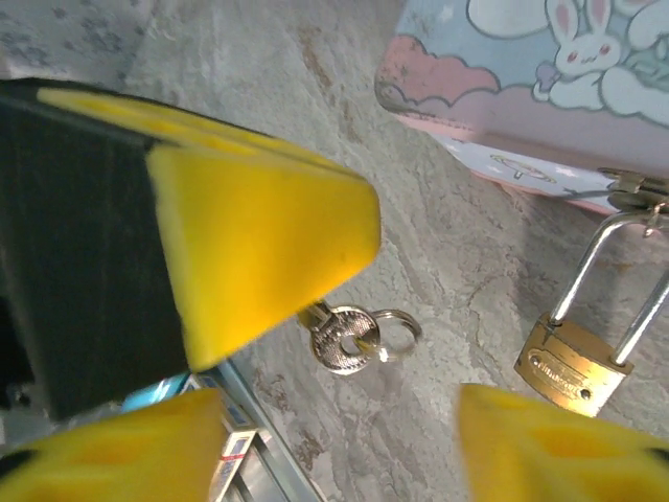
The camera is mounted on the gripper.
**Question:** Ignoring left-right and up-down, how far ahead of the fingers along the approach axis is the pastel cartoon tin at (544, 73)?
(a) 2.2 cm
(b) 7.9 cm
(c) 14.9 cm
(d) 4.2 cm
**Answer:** (d) 4.2 cm

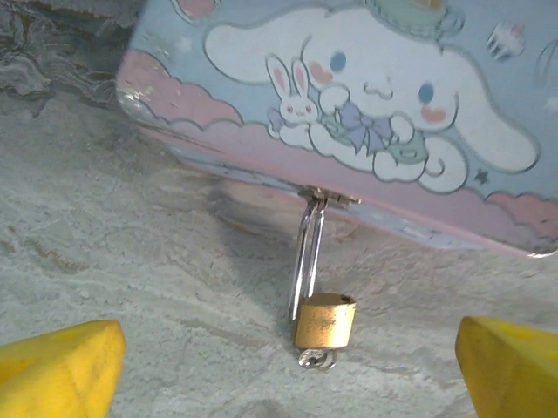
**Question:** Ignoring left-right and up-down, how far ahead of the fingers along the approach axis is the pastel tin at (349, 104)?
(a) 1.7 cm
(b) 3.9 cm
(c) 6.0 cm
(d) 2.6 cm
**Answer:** (c) 6.0 cm

